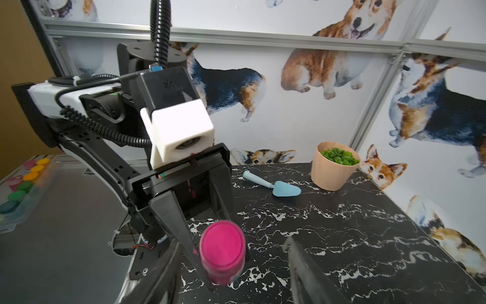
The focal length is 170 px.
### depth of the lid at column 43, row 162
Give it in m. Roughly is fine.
About 0.58 m from the camera.

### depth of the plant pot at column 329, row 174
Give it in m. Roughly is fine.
About 0.54 m from the camera.

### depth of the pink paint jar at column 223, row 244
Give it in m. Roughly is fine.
About 0.11 m from the camera.

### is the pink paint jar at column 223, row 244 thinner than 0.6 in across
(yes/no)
no

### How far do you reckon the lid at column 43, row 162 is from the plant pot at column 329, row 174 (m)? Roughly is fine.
Just about 0.96 m.

